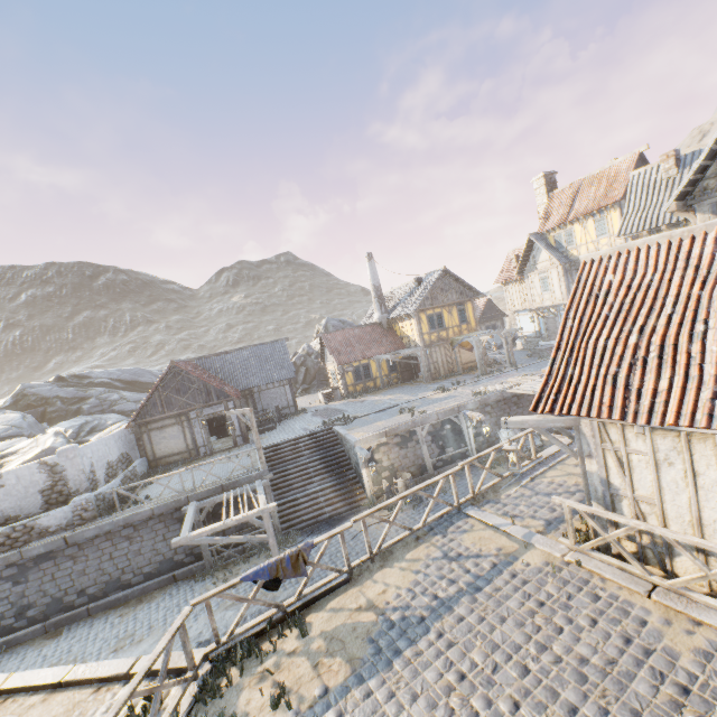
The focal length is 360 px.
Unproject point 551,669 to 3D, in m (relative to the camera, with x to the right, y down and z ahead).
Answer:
(2.84, 4.57, 5.27)

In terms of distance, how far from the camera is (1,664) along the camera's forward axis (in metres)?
12.6

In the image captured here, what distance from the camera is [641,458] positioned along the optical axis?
6.22 metres

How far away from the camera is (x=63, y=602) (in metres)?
14.1

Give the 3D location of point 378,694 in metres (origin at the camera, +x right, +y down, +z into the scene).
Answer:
(0.30, 5.12, 5.47)

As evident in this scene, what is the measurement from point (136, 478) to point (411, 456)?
577 inches

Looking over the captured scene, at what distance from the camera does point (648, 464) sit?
242 inches

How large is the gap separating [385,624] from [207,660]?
3442 millimetres

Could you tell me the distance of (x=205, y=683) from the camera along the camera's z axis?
20.2 feet

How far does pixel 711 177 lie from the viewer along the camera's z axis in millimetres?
10672

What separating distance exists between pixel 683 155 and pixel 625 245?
1292cm

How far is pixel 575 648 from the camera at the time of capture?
18.1ft

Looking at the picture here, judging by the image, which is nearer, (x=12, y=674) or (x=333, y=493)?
(x=12, y=674)

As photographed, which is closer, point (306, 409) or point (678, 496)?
point (678, 496)

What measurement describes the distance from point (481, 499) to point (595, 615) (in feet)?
14.2

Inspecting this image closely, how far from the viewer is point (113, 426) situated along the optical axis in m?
27.9

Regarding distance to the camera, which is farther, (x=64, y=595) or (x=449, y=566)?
(x=64, y=595)

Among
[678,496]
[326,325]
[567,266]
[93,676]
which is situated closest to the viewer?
[678,496]

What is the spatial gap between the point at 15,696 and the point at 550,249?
33.7 m

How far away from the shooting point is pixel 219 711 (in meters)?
5.73

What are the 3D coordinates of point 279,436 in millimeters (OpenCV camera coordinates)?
(-4967, 4897, 22547)

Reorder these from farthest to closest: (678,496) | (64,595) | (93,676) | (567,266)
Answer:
(567,266)
(64,595)
(93,676)
(678,496)

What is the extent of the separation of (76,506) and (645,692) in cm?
1821
